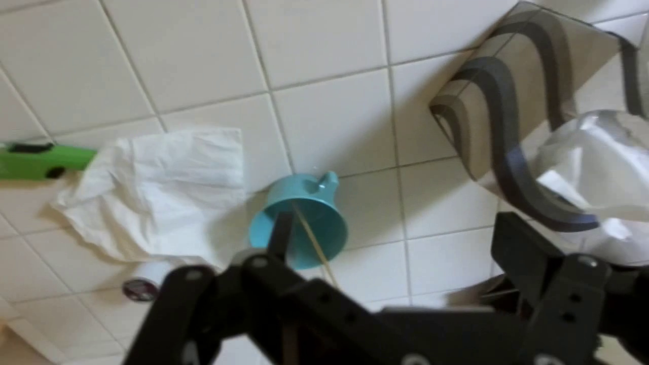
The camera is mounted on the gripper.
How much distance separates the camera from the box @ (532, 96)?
25 centimetres.

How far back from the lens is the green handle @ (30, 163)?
36 centimetres.

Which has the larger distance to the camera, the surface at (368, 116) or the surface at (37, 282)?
The surface at (37, 282).

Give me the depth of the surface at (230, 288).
11 centimetres.

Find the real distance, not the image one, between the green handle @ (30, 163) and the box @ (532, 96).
44 centimetres.

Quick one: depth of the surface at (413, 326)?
9 centimetres.

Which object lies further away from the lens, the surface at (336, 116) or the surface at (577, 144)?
The surface at (336, 116).

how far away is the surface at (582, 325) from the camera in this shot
8 centimetres.

